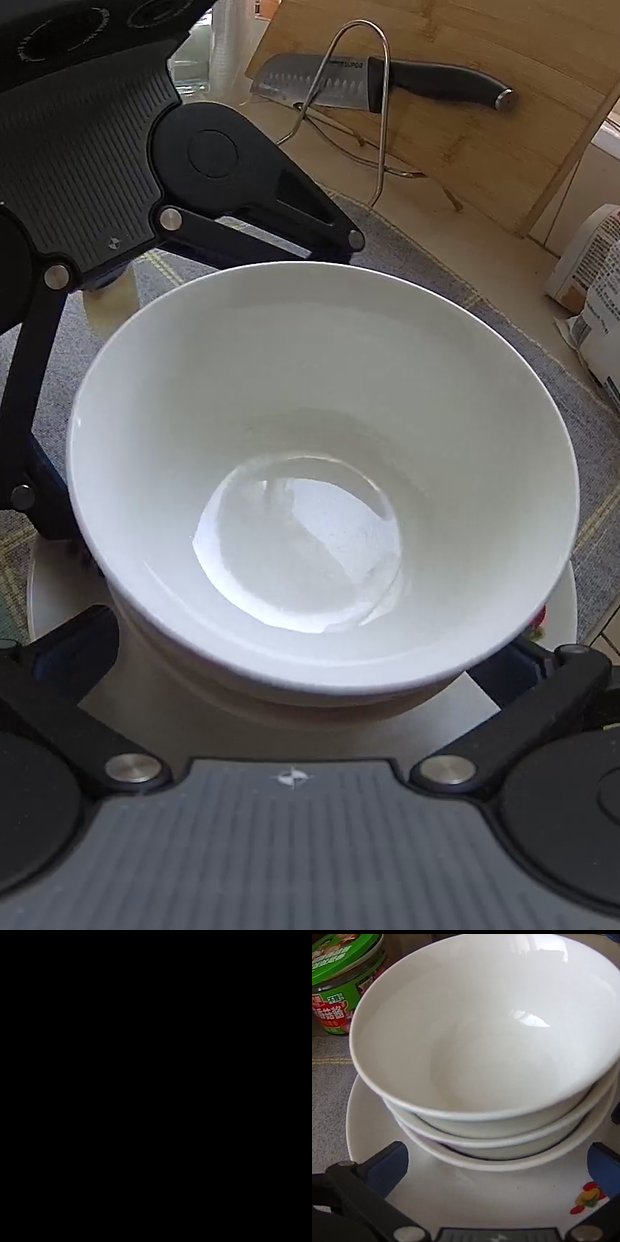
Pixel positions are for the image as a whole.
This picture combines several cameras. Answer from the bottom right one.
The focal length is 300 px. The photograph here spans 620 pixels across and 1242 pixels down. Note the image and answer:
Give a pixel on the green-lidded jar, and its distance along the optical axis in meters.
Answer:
(339, 980), 0.239 meters

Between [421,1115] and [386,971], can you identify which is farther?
[386,971]

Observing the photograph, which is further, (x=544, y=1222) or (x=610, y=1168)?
(x=544, y=1222)

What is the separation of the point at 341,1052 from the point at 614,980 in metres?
0.246

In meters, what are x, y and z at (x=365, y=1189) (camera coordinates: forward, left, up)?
(0.084, 0.031, -0.030)

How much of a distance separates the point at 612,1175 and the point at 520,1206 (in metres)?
0.058

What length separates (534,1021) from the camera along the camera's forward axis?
14.4cm

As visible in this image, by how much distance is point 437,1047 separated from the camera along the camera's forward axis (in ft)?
0.458

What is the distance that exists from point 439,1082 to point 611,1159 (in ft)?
0.262

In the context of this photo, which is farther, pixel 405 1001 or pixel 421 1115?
pixel 405 1001

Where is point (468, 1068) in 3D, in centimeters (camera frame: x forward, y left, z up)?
(13.8, -0.1, 0.9)

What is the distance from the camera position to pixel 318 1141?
21.6cm

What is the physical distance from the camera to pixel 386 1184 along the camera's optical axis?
12.0 cm

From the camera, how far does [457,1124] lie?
87mm

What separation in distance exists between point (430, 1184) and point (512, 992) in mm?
115

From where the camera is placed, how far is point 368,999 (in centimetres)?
11.5

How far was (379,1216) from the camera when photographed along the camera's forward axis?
71mm

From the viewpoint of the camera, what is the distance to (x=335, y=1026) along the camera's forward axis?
10.96 inches
